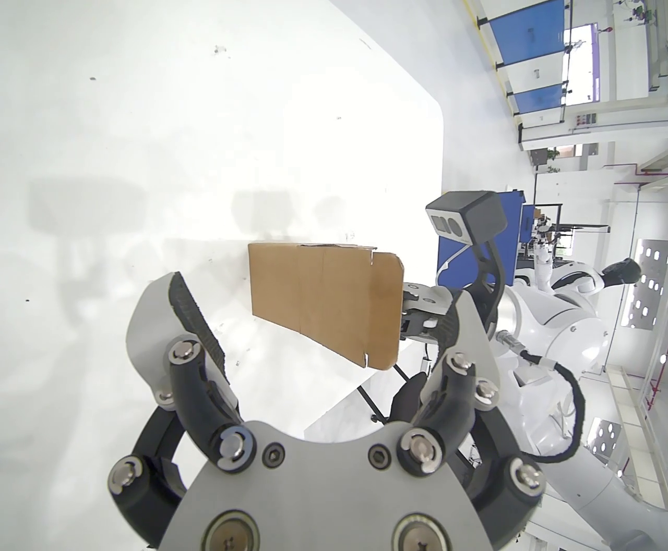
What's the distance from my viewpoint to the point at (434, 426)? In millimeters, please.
About 65 mm.
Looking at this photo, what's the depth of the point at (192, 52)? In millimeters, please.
About 199 mm.
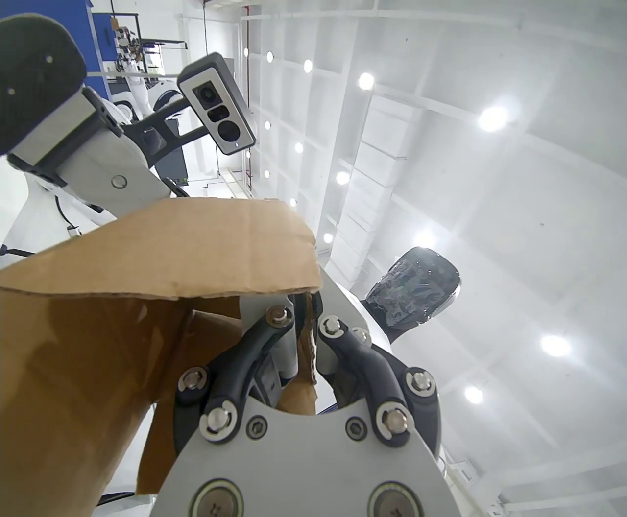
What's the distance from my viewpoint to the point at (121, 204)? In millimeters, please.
About 144 mm.
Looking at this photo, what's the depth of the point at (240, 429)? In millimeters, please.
About 61 mm.
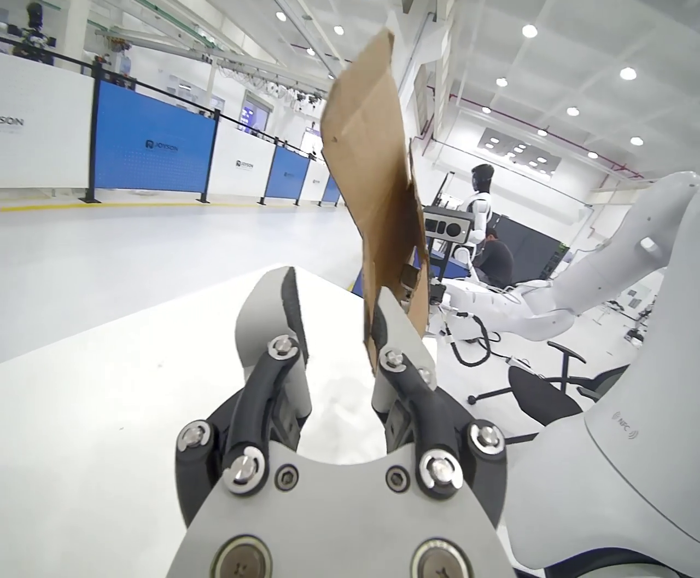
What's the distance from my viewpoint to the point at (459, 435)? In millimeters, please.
About 71 mm.
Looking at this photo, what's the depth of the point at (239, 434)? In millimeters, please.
About 64 mm.
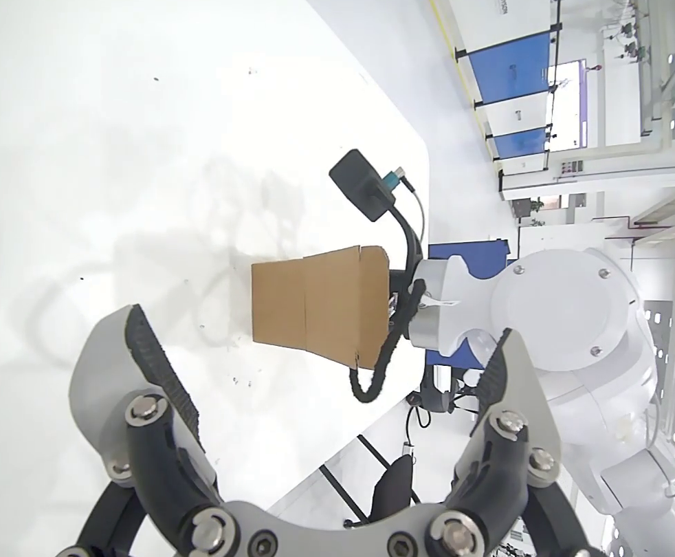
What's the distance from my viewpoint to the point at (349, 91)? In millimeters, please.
About 507 mm.
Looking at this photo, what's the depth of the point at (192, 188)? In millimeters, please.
About 271 mm.
